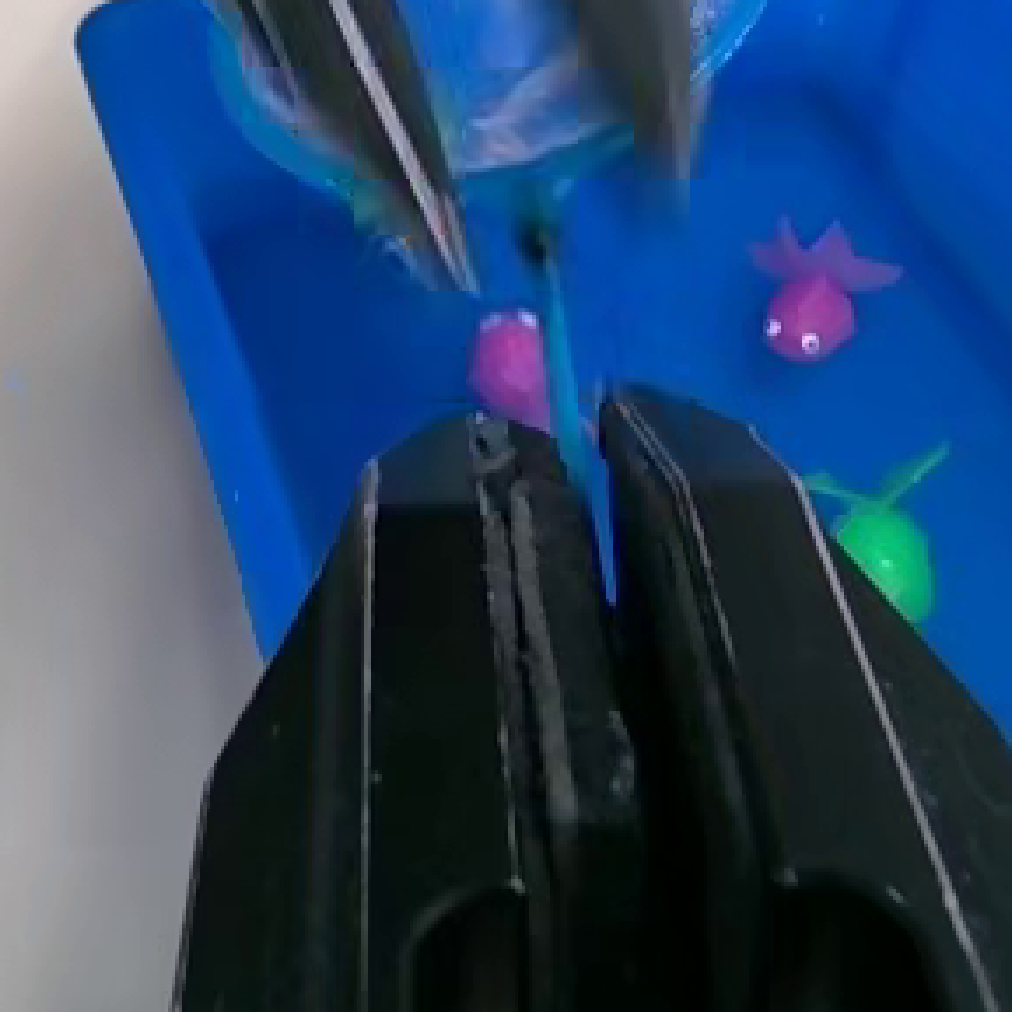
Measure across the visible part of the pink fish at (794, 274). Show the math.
Real size: about 2.7 cm
Edge pixels: (759, 245), (853, 323)
Size in the image = sqrt((853 - 759)^2 + (323 - 245)^2) = 122 px
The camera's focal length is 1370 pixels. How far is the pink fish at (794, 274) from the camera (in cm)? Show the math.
Depth = focal length * real size / size in the image = 1370 * 2.7 / 122 = 30.3 cm
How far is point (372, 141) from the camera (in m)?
0.115
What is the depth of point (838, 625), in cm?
6.6
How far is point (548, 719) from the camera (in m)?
0.064
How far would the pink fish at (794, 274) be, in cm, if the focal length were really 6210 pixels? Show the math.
Depth = focal length * real size / size in the image = 6210 * 2.7 / 122 = 137.4 cm
